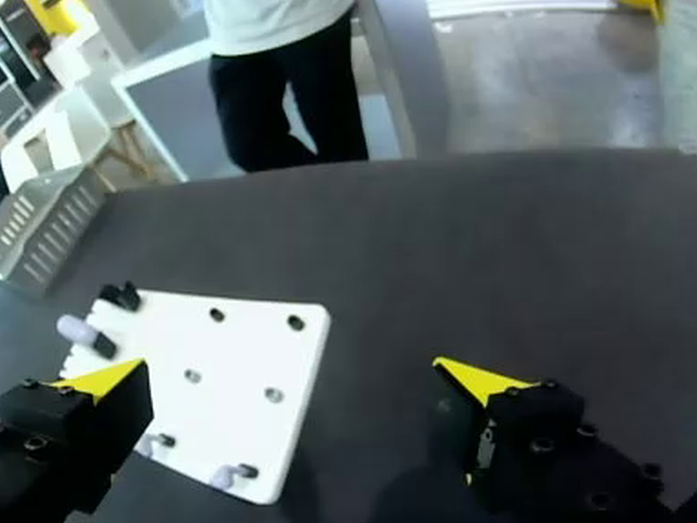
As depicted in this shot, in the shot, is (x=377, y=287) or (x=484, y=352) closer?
(x=484, y=352)

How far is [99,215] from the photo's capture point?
53.7 centimetres

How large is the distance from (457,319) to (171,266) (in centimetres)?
30.7

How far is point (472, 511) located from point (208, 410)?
207 mm

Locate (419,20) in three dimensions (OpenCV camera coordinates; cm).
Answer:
(28.8, -88.4, 122.1)

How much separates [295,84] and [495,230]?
0.705 meters

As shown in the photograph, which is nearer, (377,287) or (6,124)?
(377,287)

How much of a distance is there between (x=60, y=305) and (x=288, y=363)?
37.8 cm

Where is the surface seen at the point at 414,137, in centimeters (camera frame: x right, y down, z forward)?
(20.7, -37.6, 113.3)

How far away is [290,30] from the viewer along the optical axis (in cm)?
70.4

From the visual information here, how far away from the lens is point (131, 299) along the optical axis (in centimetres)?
35.3

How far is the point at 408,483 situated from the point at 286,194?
314 mm

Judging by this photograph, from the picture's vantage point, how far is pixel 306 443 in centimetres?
24.6

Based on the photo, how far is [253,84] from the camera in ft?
2.629

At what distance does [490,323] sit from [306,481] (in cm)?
16.6

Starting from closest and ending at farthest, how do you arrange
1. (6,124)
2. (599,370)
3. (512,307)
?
(599,370)
(512,307)
(6,124)

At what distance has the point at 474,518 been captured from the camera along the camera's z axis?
185 mm

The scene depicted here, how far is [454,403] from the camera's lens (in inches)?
3.68

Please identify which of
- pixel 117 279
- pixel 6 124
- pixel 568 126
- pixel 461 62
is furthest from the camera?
pixel 6 124

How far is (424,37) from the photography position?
1.276 m

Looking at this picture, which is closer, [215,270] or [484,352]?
[484,352]

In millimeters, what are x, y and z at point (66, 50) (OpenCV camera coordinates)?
(-2965, -2230, 2824)

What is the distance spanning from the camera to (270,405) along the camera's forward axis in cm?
26.6
